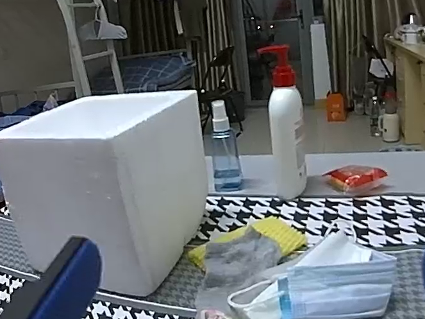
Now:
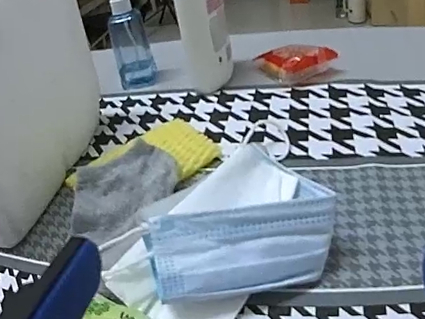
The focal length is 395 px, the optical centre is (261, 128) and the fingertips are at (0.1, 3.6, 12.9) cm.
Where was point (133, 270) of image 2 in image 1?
[267, 304]
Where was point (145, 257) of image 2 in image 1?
[277, 295]
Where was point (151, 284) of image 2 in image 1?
[278, 313]
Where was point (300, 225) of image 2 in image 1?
[375, 277]
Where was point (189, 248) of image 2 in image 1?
[310, 287]
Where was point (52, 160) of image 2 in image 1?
[178, 237]
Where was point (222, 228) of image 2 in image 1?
[329, 276]
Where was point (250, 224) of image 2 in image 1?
[346, 275]
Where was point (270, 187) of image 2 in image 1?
[354, 256]
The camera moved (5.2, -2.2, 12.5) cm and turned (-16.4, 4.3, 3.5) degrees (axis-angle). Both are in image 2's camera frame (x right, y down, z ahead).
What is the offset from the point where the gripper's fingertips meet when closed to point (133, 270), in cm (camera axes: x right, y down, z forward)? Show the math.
Same point in image 1: (267, 304)
Lens distortion: too large to triangulate
Depth ≈ 18.2 cm
Right of the camera ≈ -6.5 cm
Down from the camera ≈ 7.1 cm
From the fingertips = (right, down, depth) − fingertips = (-6.5, 7.1, 18.2) − (0.1, 3.6, 12.9) = (-6.6, 3.5, 5.3) cm
Between the fingers? no
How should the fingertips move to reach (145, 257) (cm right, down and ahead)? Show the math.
Same point in image 1: (277, 295)
Lens distortion: too large to triangulate
Depth ≈ 18.2 cm
Right of the camera ≈ -5.7 cm
Down from the camera ≈ 6.4 cm
From the fingertips = (right, down, depth) − fingertips = (-5.7, 6.4, 18.2) − (0.1, 3.6, 12.9) = (-5.8, 2.8, 5.3) cm
Between the fingers? no
